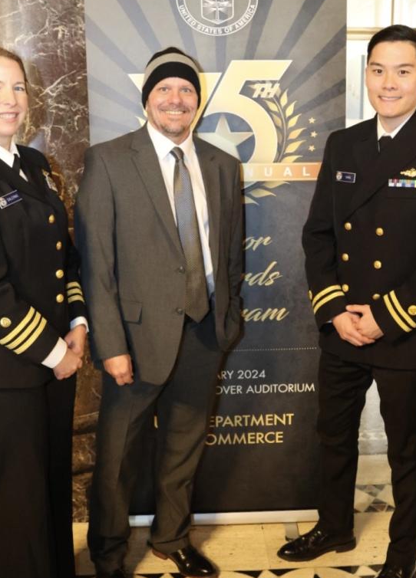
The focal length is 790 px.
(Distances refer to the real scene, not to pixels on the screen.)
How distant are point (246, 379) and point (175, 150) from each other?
3.05ft

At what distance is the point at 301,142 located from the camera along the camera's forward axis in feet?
9.08

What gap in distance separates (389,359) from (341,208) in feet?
1.62

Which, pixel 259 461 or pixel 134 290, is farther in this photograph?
pixel 259 461

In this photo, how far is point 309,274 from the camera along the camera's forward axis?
2.59 meters

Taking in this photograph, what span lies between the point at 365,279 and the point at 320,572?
41.8 inches

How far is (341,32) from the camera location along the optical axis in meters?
2.69

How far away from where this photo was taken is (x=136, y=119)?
2.69 m

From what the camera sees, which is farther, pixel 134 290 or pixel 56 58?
pixel 56 58

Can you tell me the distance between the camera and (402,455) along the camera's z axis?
2477 mm

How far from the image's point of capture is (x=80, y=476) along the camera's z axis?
3232 millimetres

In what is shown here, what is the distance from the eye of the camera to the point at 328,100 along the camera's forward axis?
274 centimetres

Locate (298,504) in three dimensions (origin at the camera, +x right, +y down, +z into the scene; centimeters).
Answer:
(35, 84, 304)

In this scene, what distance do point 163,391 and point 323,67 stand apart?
124 centimetres

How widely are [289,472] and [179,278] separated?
102 cm

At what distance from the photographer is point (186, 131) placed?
97.5 inches

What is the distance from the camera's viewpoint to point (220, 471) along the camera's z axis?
2991 mm

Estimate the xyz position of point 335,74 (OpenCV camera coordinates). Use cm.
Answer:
(44, -74, 273)

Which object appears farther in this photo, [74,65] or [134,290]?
[74,65]

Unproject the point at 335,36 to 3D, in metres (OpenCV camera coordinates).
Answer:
(0.43, -0.86, 2.70)

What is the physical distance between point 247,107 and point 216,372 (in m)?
0.92
